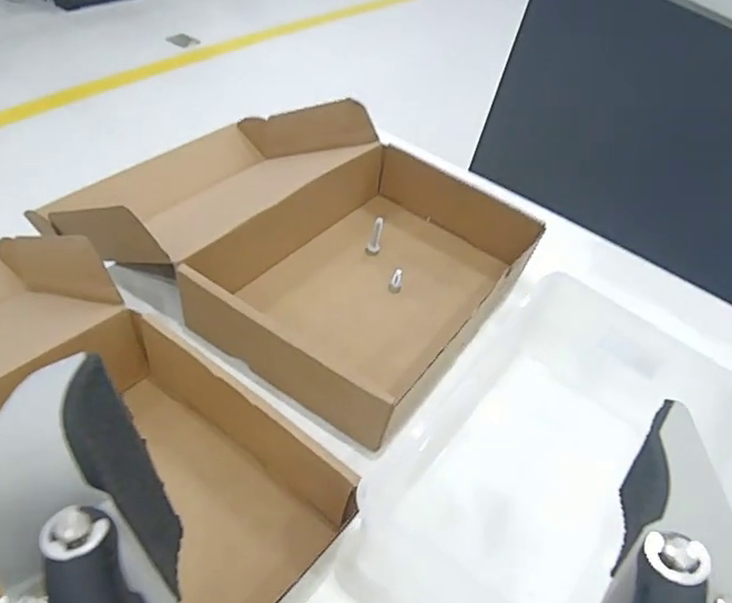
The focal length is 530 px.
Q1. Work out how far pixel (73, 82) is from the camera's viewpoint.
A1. Around 219.0 centimetres.

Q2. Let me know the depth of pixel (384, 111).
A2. Around 258.1 centimetres.

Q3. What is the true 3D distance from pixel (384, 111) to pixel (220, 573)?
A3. Around 249.4 centimetres.

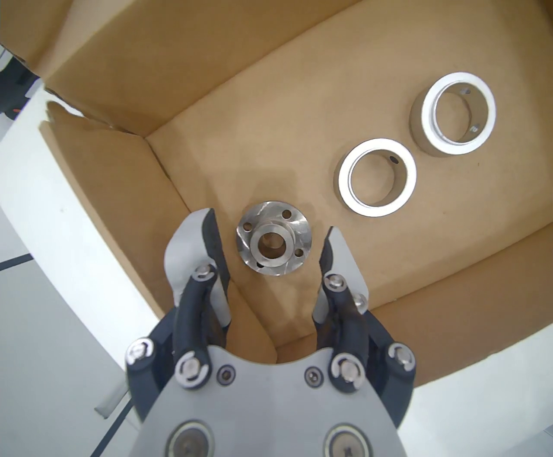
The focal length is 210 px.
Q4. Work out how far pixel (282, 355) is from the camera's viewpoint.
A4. Around 16.9 centimetres.

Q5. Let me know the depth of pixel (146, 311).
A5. Around 18.6 centimetres.

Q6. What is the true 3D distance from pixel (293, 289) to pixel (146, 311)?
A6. Around 13.7 centimetres.

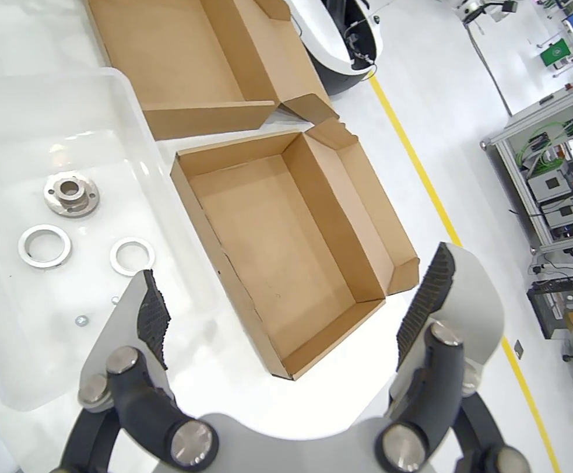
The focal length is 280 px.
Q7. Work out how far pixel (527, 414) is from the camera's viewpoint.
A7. Around 187.4 centimetres.

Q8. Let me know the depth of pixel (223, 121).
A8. Around 44.9 centimetres.

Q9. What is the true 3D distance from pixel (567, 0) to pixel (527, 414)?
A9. Around 563.2 centimetres.

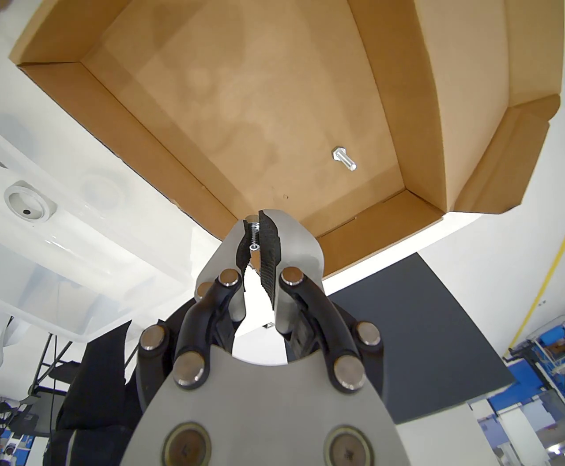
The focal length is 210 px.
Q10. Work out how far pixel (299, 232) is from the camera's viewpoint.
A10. Around 10.6 centimetres.

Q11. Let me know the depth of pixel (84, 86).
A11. Around 15.3 centimetres.

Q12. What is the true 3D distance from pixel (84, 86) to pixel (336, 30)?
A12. Around 20.6 centimetres.

